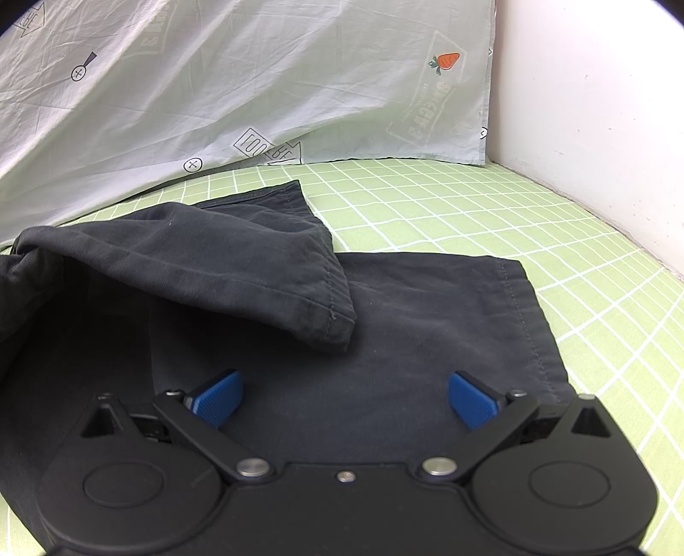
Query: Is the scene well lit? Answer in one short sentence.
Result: Yes, the scene is brightly lit.
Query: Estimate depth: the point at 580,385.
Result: It's roughly 152 millimeters from the lens.
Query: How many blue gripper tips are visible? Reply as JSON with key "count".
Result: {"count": 2}
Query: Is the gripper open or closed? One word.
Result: Open
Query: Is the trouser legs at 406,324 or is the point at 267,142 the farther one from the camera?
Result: That's the point at 267,142.
